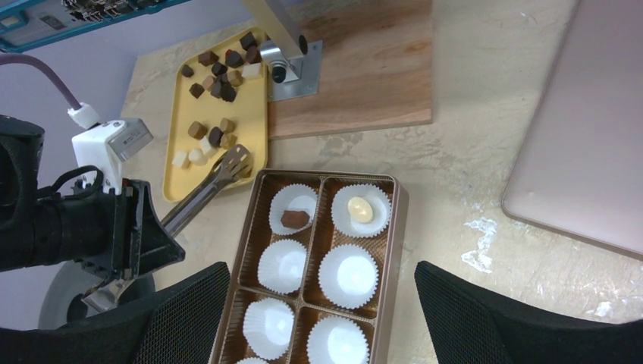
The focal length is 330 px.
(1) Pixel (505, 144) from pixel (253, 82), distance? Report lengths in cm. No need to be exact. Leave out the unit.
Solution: 41
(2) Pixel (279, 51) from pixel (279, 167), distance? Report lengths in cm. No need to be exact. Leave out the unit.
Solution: 17
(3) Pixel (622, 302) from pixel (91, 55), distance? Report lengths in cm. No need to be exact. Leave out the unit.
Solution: 100
